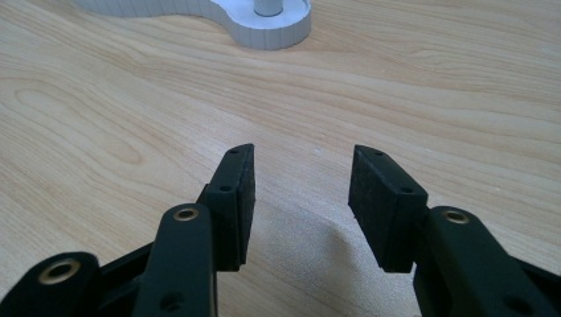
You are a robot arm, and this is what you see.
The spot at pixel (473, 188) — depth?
That's 12.9 cm.

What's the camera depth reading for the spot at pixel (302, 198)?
About 12.8 cm from the camera.

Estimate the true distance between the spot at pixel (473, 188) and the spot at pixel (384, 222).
I get 7.9 cm.

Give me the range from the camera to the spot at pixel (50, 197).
I'd estimate 13.0 cm.

